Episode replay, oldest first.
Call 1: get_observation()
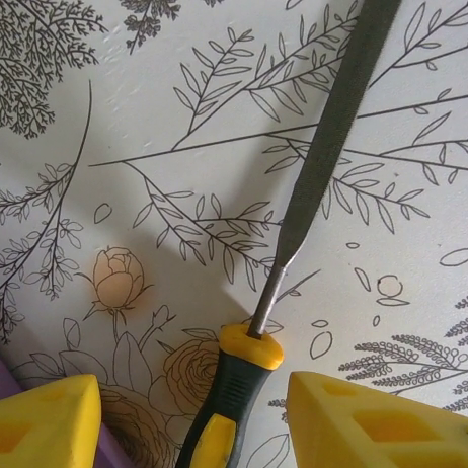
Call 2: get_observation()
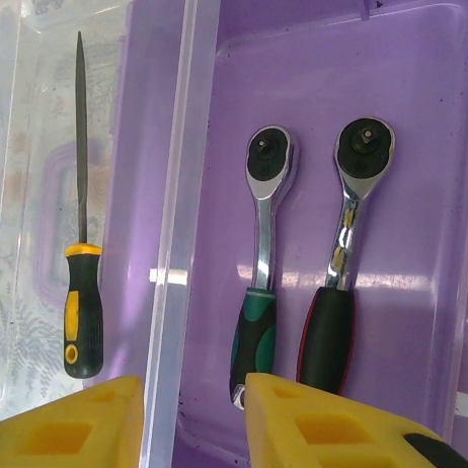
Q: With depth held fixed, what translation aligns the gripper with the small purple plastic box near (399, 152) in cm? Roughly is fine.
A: right: 10 cm; up: 3 cm
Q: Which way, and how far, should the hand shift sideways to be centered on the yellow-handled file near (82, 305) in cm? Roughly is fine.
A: left: 5 cm
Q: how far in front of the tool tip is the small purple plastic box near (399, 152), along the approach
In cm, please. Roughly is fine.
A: roughly 12 cm
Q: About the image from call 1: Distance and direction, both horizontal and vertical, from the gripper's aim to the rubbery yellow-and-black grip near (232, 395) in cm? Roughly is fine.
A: right: 1 cm; down: 1 cm
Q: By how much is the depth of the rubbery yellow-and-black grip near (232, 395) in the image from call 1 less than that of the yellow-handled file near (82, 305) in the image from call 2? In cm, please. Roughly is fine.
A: 7 cm
